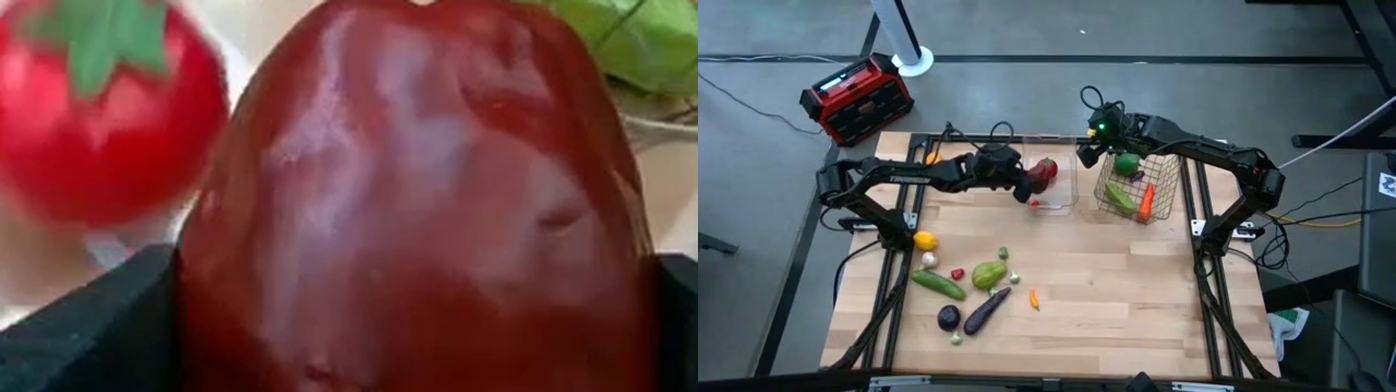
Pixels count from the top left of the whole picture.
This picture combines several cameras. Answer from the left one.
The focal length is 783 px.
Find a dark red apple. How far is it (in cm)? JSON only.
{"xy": [415, 275], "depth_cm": 8.2}
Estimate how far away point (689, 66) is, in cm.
34.3
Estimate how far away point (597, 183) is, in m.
0.090
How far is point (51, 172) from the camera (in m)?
0.177
